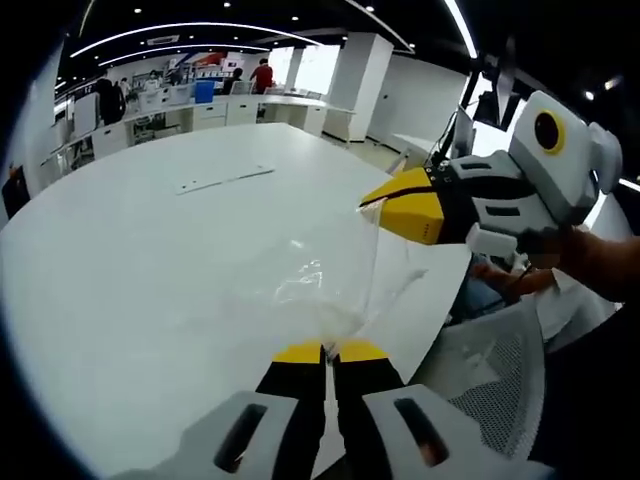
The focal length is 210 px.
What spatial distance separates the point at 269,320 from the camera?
0.270 m

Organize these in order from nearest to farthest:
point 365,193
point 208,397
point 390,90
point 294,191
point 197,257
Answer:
point 208,397 → point 197,257 → point 294,191 → point 365,193 → point 390,90

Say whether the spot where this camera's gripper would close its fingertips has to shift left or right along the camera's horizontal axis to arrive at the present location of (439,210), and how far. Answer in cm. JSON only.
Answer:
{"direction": "right", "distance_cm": 6.9}

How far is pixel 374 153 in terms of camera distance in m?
3.422

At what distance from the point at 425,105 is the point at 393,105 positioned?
2.203 feet

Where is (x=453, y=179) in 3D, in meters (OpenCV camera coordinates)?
(0.087, -0.043, 0.123)

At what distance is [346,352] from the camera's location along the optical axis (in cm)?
9.1

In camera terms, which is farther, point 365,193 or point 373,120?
point 373,120

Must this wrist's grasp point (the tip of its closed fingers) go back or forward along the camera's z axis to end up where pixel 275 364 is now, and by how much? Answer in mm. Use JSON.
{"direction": "back", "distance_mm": 47}

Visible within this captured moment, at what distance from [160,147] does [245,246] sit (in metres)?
0.716

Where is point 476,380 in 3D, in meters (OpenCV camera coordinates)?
(0.201, 0.186, 0.186)

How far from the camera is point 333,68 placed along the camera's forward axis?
10.689 feet

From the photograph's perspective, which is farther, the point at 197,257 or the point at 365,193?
the point at 365,193

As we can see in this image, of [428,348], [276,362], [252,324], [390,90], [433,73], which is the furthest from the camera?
[390,90]

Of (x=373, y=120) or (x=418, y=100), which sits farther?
(x=373, y=120)

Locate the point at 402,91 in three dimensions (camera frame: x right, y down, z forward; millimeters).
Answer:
(1467, -2904, 3179)

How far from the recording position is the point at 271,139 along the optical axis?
838 mm

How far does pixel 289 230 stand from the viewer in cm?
41.7

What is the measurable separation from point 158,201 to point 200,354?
0.383 m

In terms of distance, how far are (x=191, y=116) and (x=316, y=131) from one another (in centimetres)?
158.5

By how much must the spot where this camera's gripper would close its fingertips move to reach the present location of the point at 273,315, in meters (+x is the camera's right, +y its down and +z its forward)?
(-0.071, 0.051, 0.153)

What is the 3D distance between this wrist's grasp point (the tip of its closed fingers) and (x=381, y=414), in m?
0.083

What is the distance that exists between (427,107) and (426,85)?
1.528ft

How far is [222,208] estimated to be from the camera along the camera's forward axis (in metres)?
0.419

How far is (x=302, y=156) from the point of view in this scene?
29.10 inches

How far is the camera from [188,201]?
411 millimetres

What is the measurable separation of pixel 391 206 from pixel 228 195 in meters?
0.439
